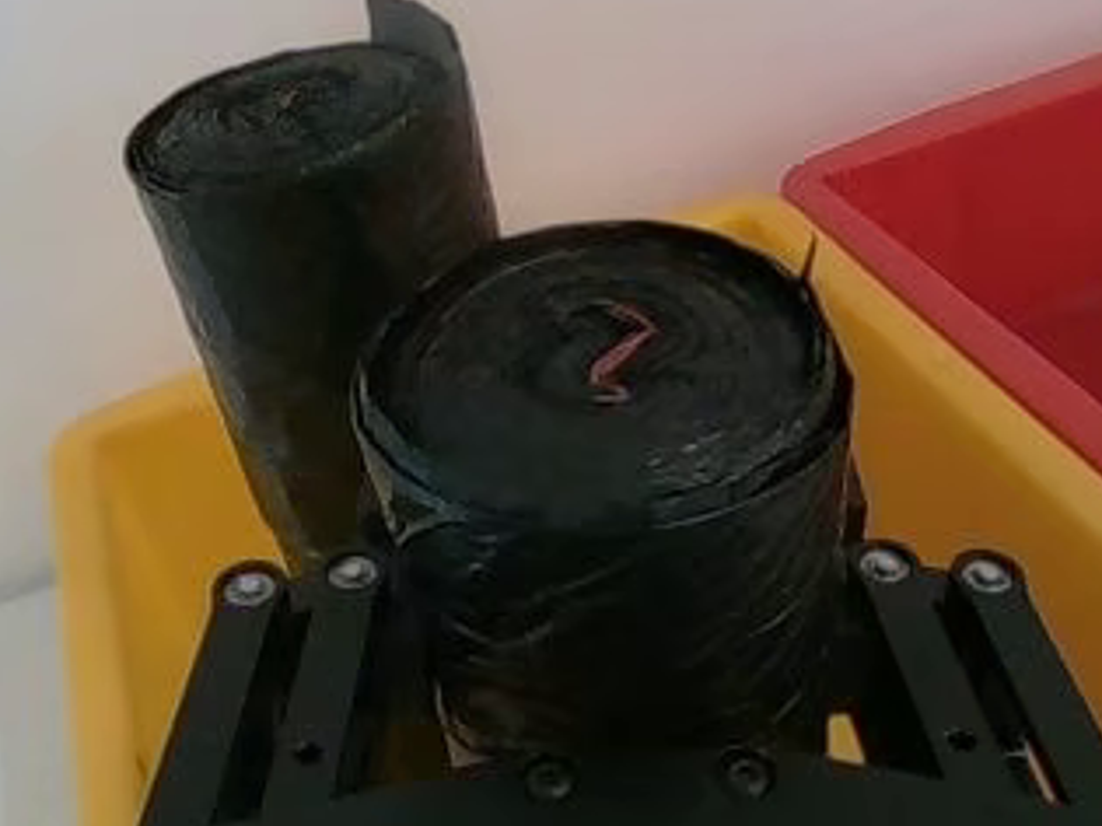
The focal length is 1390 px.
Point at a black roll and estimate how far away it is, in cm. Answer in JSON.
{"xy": [313, 183], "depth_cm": 17.7}
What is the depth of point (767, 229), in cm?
32.8
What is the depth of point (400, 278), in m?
0.188
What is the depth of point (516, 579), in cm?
12.6
